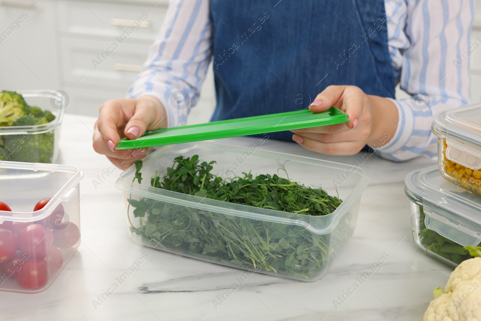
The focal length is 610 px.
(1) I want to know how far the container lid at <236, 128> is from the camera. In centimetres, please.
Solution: roughly 62.3 centimetres
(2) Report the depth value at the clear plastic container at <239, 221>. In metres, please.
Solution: roughly 0.591 metres
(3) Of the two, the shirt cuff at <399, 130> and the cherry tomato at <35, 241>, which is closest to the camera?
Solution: the cherry tomato
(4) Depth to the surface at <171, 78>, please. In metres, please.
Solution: roughly 0.929 metres
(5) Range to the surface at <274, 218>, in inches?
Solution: roughly 22.7 inches
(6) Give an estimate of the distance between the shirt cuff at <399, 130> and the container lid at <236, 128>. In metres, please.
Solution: roughly 0.283 metres
